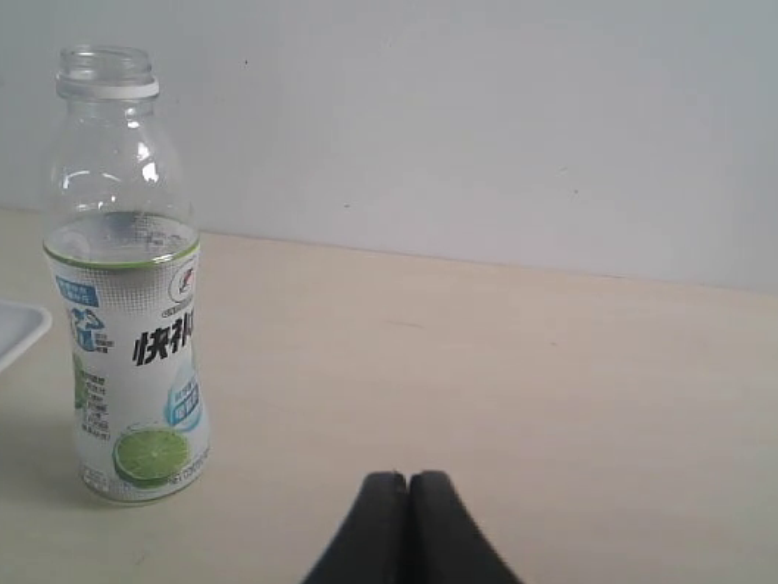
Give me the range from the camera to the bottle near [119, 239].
32.0 cm
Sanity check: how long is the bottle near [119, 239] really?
22.5 cm
